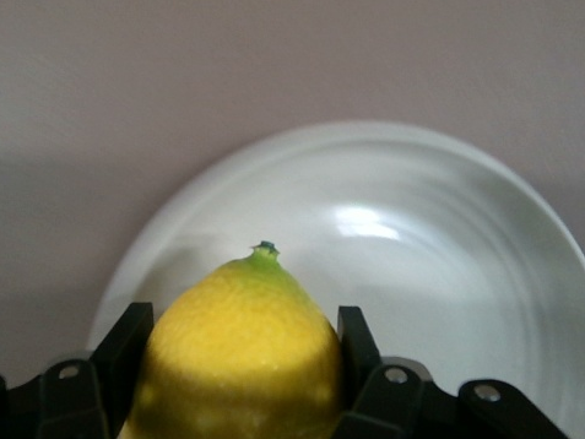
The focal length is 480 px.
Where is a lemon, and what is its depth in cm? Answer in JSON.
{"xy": [240, 359], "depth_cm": 11.8}
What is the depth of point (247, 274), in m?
0.139
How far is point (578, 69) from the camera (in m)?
0.208
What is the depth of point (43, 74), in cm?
18.1
